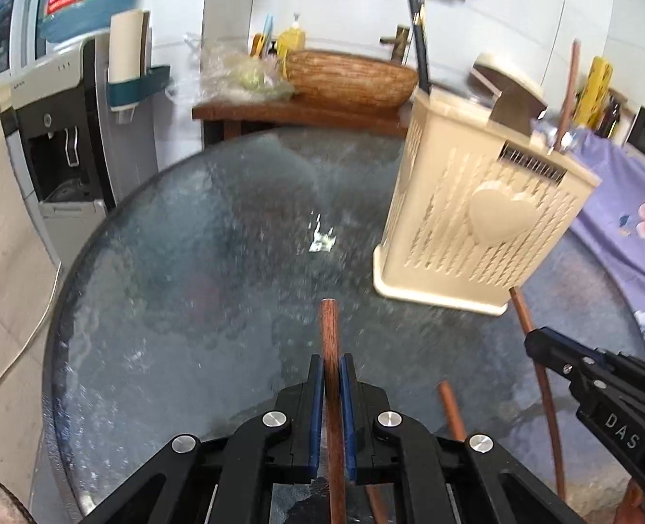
Q1. Can you tell how far the spot at (491, 85) is from the camera?
A) 0.326 m
B) 1.238 m
C) 0.167 m
D) 0.635 m
A1. D)

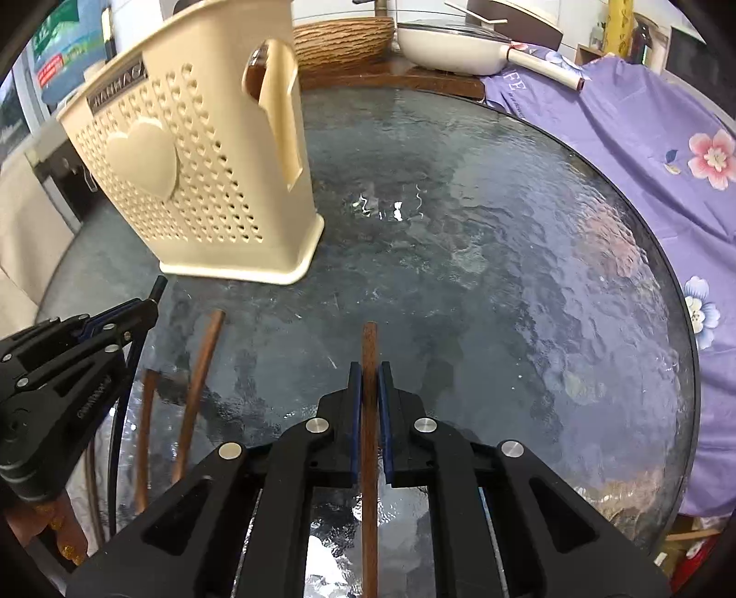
Q2. Can you tell how far the spot at (288, 174) is from the camera?
A) 0.139 m
B) 0.041 m
C) 0.076 m
A2. A)

